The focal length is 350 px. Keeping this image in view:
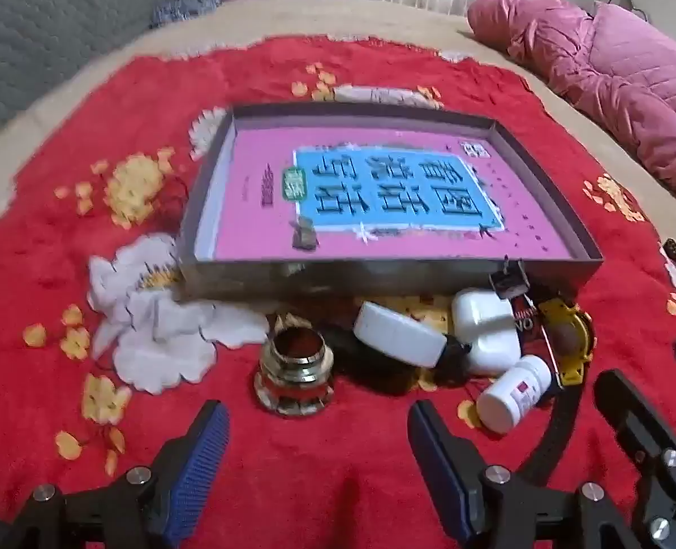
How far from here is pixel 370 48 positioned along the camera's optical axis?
598 millimetres

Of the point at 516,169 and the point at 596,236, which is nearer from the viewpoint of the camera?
the point at 596,236

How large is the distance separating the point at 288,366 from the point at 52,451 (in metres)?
0.172

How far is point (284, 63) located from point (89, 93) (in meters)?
0.510

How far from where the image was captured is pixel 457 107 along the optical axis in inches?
17.42

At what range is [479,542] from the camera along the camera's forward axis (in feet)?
0.182

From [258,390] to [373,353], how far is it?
0.219ft

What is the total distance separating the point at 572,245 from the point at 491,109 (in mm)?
291

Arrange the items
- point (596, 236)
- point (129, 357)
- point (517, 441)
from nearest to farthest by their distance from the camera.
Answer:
point (517, 441) < point (129, 357) < point (596, 236)

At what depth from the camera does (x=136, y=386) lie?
0.568 feet

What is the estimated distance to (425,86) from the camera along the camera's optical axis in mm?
469

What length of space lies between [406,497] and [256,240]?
197 mm

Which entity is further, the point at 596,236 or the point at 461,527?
the point at 596,236

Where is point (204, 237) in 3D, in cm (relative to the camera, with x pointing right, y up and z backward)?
(-9.6, 2.8, -23.7)

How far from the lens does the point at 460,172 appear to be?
1.029 feet

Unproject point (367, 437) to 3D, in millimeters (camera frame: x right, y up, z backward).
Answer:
(16, -84, -166)

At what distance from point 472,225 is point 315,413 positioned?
188mm

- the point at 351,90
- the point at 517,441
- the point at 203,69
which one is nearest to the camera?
the point at 517,441

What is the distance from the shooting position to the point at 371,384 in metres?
0.189

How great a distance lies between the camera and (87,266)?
0.770 ft

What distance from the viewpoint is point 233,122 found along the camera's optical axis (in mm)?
342

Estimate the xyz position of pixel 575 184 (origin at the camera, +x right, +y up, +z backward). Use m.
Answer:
(0.274, 0.112, -0.325)

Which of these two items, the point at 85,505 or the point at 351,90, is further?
the point at 351,90
